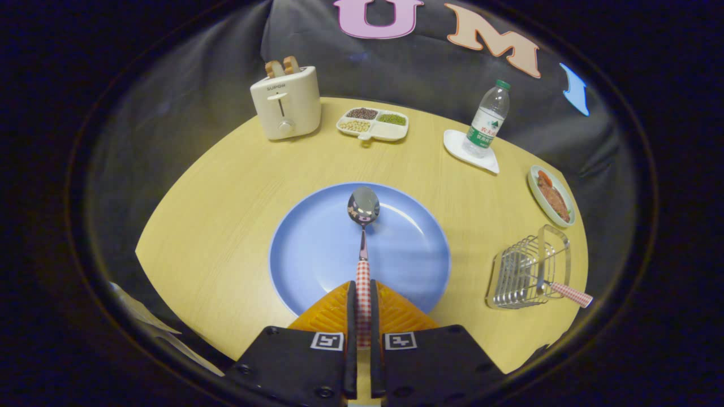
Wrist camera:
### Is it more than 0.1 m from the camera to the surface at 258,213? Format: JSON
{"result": true}

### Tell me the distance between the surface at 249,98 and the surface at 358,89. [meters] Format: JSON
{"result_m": 0.503}

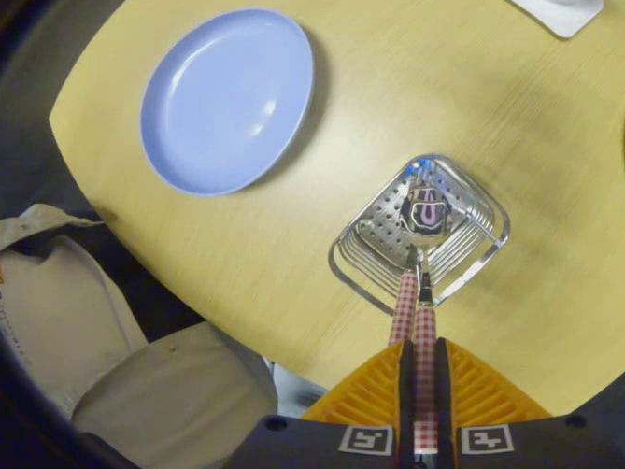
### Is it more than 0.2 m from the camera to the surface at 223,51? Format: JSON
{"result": true}

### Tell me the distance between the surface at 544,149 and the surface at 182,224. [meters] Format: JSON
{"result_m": 0.413}

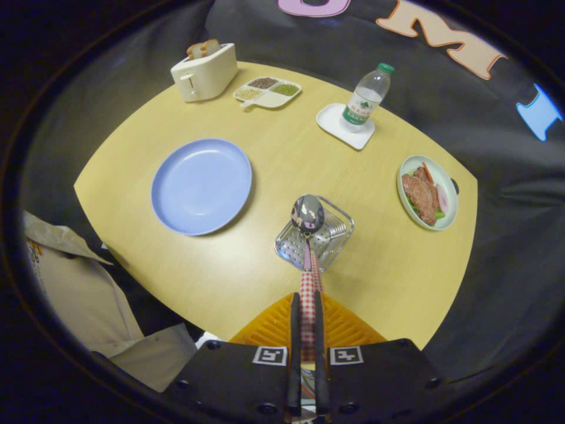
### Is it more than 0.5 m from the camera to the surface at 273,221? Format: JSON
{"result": false}

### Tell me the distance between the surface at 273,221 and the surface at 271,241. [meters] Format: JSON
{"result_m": 0.043}

